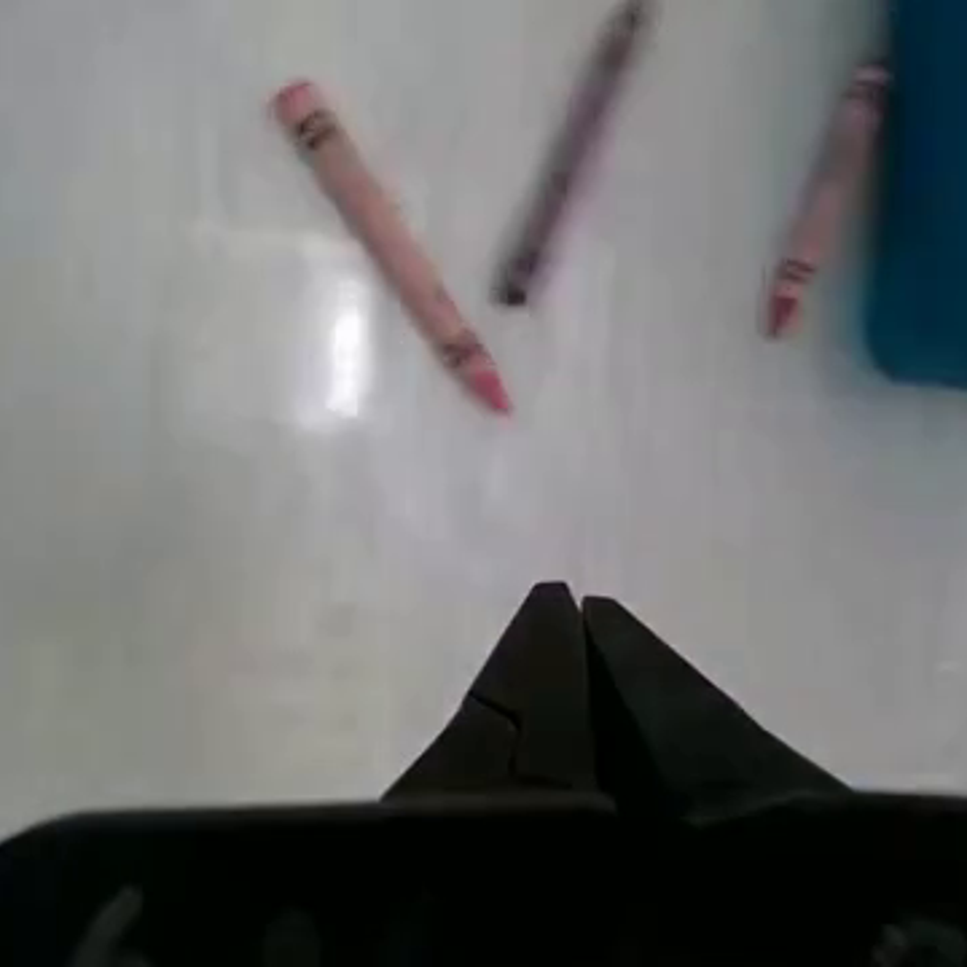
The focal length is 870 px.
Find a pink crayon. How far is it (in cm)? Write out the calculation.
Location: (353, 186)
Opposite edges: (286, 87), (503, 413)
Span in the image = √((503 − 286)² + (413 − 87)²) = 392 px
Real span ≈ 9.9 cm
Depth = focal length × real span / span in the image = 870 × 9.9 / 392 = 22.0 cm
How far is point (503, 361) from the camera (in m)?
0.246
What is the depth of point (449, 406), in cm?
23.7
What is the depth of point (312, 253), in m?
0.219
